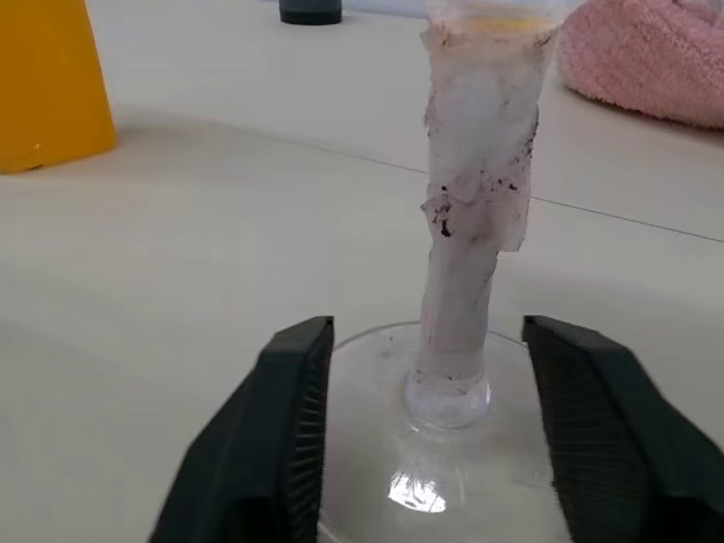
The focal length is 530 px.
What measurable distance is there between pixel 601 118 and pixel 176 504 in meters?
0.290

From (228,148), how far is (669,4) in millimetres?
221

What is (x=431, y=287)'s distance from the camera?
0.095 m

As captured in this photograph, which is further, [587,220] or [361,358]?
[587,220]

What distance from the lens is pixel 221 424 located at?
7.0 centimetres

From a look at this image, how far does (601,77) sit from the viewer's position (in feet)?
0.972

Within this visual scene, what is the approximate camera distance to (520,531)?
8.8 cm

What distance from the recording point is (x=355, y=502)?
94 mm

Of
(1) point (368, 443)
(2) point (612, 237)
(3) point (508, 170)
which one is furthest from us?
(2) point (612, 237)

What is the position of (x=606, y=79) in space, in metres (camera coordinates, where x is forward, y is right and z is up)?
(0.294, 0.139, 0.109)

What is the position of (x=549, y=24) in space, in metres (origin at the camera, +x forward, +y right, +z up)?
(0.073, 0.026, 0.035)

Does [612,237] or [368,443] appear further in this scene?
[612,237]

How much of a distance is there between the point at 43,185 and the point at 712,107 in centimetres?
30.4

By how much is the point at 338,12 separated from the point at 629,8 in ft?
1.013

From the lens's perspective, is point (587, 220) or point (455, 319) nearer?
point (455, 319)

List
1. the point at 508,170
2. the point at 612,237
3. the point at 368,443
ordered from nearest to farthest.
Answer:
the point at 508,170
the point at 368,443
the point at 612,237

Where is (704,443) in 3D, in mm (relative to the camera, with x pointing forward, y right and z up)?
(62, 42, -21)

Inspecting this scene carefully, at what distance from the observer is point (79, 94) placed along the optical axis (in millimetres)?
224

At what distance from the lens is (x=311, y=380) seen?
8.2 centimetres

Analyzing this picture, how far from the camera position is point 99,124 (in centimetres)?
23.2

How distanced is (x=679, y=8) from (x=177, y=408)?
11.14 inches

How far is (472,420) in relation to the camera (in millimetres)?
105

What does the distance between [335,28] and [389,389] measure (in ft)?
1.436
